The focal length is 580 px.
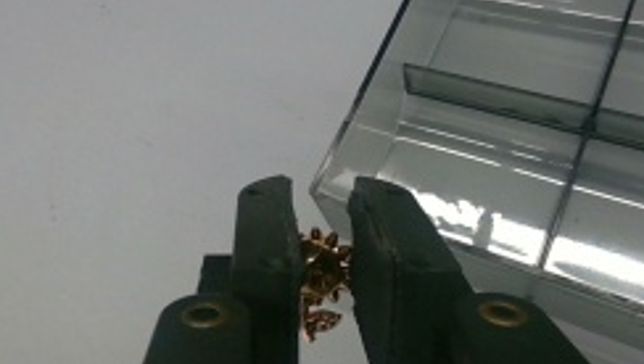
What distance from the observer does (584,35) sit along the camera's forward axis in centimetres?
21.4

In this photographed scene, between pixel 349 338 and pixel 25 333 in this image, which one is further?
pixel 25 333

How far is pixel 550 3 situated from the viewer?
0.222 meters

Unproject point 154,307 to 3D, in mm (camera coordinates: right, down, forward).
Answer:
(-61, 45, 202)

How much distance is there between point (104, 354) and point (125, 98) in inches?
4.45

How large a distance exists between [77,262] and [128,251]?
22 mm

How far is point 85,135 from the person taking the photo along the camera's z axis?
24.6 cm

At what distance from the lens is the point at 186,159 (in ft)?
0.751

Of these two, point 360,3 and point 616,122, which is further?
point 360,3

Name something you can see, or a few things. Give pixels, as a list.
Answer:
- clear divided box (637, 114)

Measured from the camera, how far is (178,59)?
0.255 meters

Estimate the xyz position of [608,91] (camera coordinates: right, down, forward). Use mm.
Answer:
(96, -31, 203)

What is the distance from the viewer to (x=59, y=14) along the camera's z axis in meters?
0.288

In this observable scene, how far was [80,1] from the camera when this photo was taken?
0.289 m

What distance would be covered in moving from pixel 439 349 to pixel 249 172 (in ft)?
0.498

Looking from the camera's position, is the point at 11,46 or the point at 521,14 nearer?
the point at 521,14

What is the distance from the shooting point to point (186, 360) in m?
0.063
